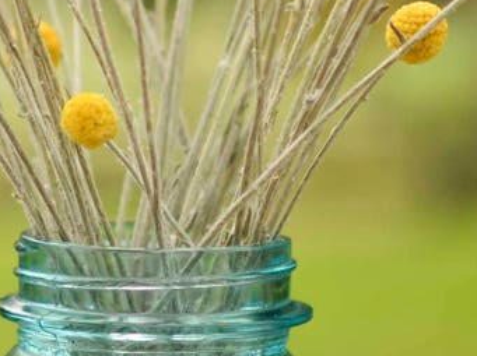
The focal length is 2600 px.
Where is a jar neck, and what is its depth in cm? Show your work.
Position in the image: (154, 299)
Edge pixels: (3, 299), (309, 309)
Apparent span = √((309 - 3)² + (309 - 299)²) = 306 px
Physical span ≈ 7.3 cm
Distance from the camera = focal length · physical span / apparent span = 2600 · 7.3 / 306 = 62.0 cm
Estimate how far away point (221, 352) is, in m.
0.627
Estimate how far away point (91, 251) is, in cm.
62.1
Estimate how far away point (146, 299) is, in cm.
61.9
